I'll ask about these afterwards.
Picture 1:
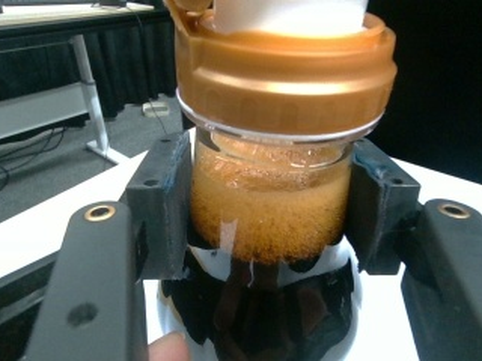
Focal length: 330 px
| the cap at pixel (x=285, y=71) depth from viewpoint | 68 mm |
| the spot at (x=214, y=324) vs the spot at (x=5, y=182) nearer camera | the spot at (x=214, y=324) |
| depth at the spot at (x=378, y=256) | 95 mm |
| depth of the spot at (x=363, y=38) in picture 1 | 71 mm |
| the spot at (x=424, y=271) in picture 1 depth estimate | 79 mm |
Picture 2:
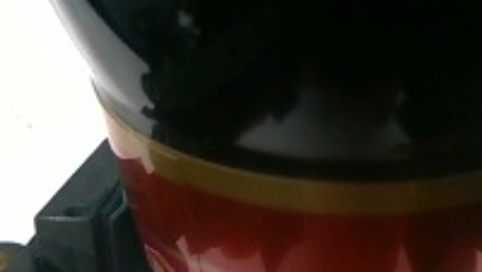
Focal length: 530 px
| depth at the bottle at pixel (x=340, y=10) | 40 mm |
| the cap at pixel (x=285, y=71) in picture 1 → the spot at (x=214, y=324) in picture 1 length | 70 mm |
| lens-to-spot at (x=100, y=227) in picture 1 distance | 73 mm |
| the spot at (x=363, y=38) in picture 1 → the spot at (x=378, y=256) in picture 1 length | 60 mm |
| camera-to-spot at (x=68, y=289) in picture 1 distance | 58 mm |
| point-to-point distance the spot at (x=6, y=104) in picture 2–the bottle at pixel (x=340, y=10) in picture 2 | 298 mm |
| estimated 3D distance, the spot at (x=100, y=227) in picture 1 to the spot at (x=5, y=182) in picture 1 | 1812 mm |
